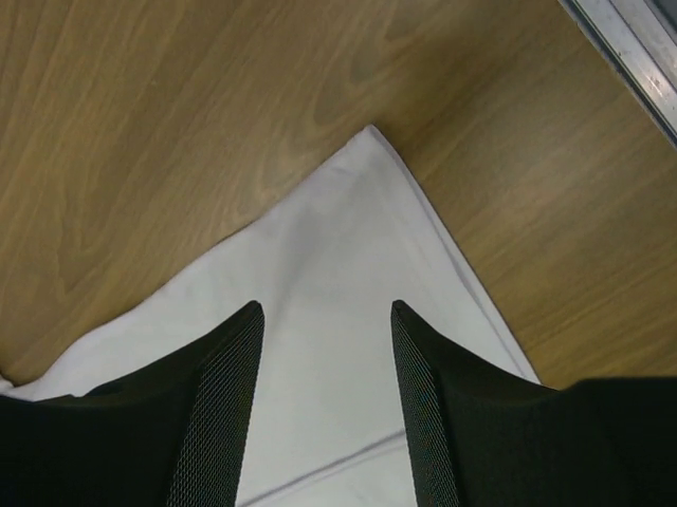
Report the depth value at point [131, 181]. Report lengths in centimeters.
I'd estimate 23.4 cm.
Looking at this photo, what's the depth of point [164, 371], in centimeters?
8.7 cm or so.
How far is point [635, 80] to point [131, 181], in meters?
It's about 0.259 m.
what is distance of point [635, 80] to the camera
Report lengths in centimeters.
I'd say 18.6 cm.
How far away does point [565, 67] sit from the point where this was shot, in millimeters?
Point [565, 67] sits about 176 mm away.
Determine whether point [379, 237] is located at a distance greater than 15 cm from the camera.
yes
